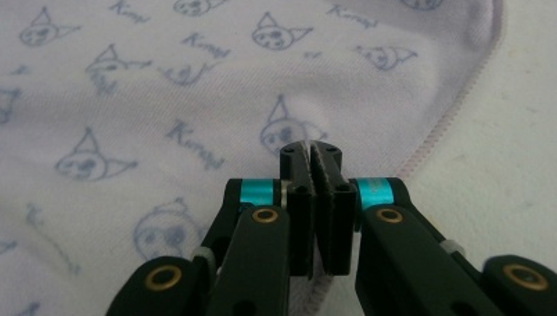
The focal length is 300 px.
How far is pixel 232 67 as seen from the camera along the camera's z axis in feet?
0.476

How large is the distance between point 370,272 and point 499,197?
0.246 ft

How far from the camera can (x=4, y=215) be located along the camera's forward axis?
0.355 feet

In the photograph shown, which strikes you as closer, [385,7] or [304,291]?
[304,291]

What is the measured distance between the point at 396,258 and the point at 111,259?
91 millimetres

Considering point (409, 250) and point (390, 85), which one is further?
point (390, 85)

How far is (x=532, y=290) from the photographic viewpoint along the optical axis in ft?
0.166

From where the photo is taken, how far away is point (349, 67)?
0.144 meters

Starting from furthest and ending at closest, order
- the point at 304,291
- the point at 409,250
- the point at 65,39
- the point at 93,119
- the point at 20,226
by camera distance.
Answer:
the point at 65,39 → the point at 93,119 → the point at 20,226 → the point at 304,291 → the point at 409,250

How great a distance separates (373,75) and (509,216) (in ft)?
0.257

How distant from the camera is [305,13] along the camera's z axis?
165mm

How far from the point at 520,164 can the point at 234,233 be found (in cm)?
11.7

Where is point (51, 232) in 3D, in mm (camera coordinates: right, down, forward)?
(-80, 26, 106)

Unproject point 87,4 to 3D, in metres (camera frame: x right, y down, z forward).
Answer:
(-0.110, -0.089, 0.171)

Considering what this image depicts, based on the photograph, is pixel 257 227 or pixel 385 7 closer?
pixel 257 227

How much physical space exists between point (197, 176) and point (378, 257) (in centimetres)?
7.7

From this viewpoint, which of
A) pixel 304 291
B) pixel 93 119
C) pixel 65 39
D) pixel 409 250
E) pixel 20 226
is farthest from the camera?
pixel 65 39

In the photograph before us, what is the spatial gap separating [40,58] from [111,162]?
8.0 cm

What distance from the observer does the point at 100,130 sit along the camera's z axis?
5.00 inches

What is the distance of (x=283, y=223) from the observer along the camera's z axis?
0.215ft

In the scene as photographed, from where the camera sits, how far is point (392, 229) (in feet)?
0.211

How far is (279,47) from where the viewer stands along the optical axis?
151 mm

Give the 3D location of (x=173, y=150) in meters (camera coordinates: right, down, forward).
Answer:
(-0.042, -0.003, 0.122)
